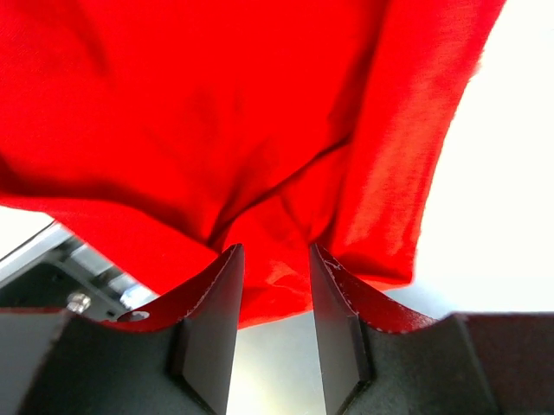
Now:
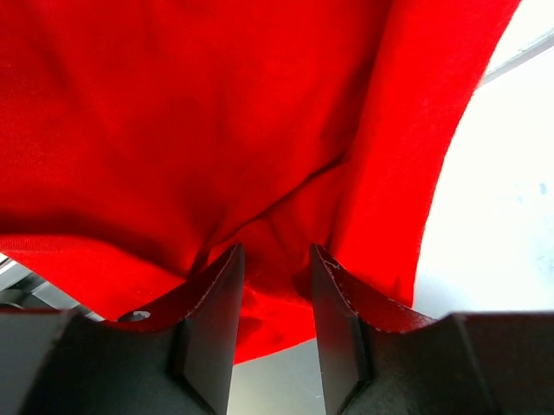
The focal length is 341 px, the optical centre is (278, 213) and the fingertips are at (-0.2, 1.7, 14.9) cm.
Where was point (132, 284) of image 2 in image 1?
[158, 247]
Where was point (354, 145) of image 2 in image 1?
[356, 129]
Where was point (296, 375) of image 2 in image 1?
[304, 344]
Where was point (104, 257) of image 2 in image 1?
[134, 222]
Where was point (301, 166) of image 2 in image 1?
[309, 146]
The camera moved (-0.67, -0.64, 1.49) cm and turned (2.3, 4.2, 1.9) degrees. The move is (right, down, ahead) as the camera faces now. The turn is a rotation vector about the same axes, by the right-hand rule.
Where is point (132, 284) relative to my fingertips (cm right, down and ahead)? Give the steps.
Same point in image 1: (158, 247)
Lens distortion: small
With the camera's turn undone = (158, 247) rotated by (-2.3, -4.2, -1.9) degrees = (130, 267)
Parallax in y = 267 - 284 = -17 px
Pixels from centre = 267 - 213 = 54 px
Depth = (focal length · move down - pixels from centre · move ahead) / parallax = (341 · (-0.64) - 54 · 1.49) / (-17) = (-218.24 - 80.46) / (-17) = -298.7 / (-17) = 17.6 cm
Right of the camera = (x - centre x) · depth / focal length = (132 - 278) · 17.6 / 341 = -7.5 cm
Down from the camera = (y - centre y) · depth / focal length = (284 - 213) · 17.6 / 341 = 3.7 cm
From the fingertips = (right, down, depth) - fingertips = (-7.5, 3.7, 17.6) - (-0.2, 1.7, 14.9) = (-7.3, 2.0, 2.7) cm
Between the fingers? no
